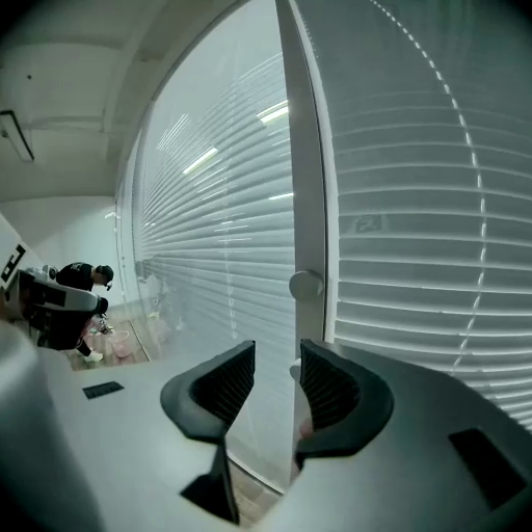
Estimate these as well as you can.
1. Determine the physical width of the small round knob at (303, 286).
About 34 mm.
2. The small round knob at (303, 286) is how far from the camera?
About 151 mm.
